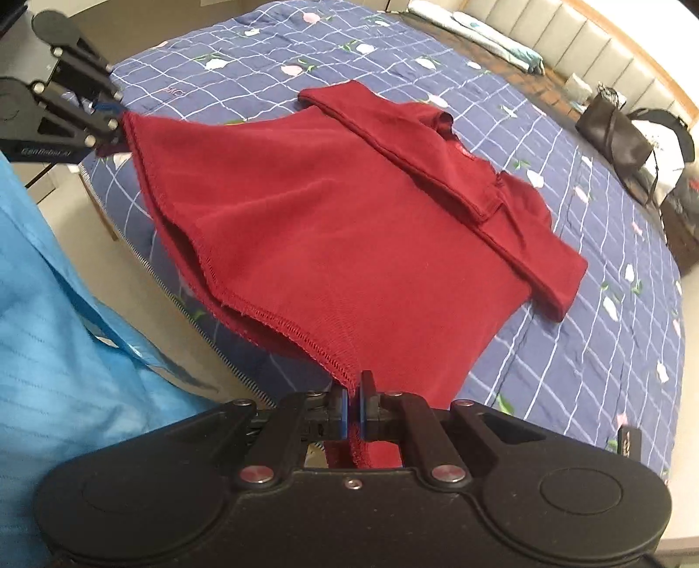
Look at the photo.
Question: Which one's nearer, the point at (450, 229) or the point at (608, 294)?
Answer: point at (450, 229)

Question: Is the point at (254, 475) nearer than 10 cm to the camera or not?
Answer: yes

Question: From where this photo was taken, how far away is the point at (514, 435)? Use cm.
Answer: 7.0

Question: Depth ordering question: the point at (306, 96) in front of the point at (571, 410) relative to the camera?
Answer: no

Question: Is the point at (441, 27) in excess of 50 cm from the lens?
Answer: yes

